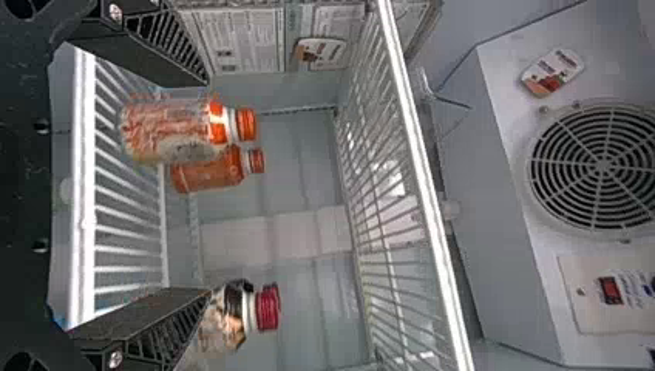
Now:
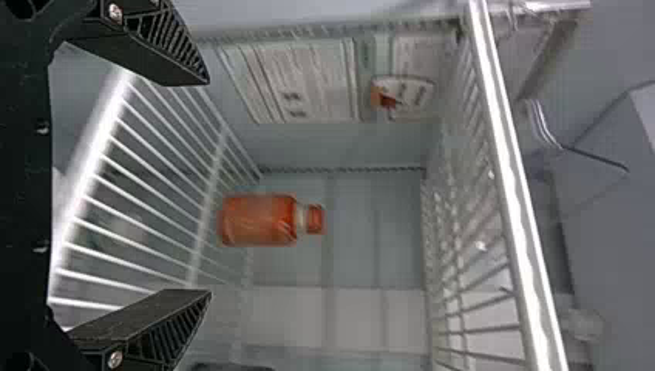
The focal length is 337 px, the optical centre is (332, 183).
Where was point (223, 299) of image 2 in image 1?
[179, 240]
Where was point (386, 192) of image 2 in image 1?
[306, 130]
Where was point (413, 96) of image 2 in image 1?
[329, 52]
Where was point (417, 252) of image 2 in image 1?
[336, 177]
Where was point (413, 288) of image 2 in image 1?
[336, 204]
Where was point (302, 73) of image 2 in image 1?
[235, 34]
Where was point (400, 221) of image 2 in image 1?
[320, 154]
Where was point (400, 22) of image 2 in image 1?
out of view
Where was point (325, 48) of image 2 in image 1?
[259, 14]
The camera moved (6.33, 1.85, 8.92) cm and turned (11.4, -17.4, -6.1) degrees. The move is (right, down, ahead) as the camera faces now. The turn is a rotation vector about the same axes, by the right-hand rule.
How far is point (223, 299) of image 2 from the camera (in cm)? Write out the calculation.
In image 1: (179, 240)
Lens distortion: small
Corrected for the turn = (179, 240) rotated by (-11.4, 17.4, 6.1) degrees = (278, 293)
Shift in x = 278 - 223 = 55 px
Pixels from centre = 278 - 332 = -54 px
Depth = (focal length * move right - pixels from centre * move ahead) / shift = (337 * 6.33 - (-54) * 8.92) / 55 = (2133.21 - (-481.68)) / 55 = 2614.89 / 55 = 47.5 cm
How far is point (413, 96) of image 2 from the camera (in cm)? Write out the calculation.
In image 1: (329, 52)
Lens distortion: small
Corrected for the turn = (329, 52) rotated by (-11.4, 17.4, 6.1) degrees = (442, 126)
Shift in y = 126 - 96 = 30 px
Pixels from centre = 126 - 183 = -57 px
Depth = (focal length * move down - pixels from centre * move ahead) / shift = (337 * 1.85 - (-57) * 8.92) / 30 = (623.45 - (-508.44)) / 30 = 1131.89 / 30 = 37.7 cm
